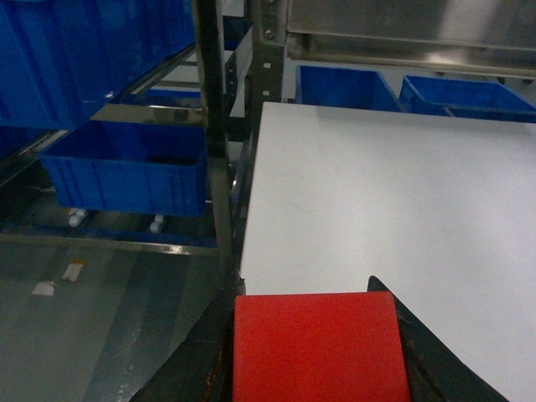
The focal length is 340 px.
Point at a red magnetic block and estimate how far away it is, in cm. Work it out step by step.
Pixel: (307, 347)
Edges: (234, 347), (400, 347)
Apparent span = 400 − 234 = 166 px
Actual span ≈ 3.4 cm
Depth = focal length × actual span ÷ apparent span = 340 × 3.4 ÷ 166 = 7.0 cm
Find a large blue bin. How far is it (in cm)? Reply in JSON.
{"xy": [71, 54], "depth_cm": 43.5}
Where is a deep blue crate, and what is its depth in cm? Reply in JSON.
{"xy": [106, 167], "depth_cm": 87.1}
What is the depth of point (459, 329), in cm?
27.2
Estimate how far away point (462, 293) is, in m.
0.296
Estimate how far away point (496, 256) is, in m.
0.326
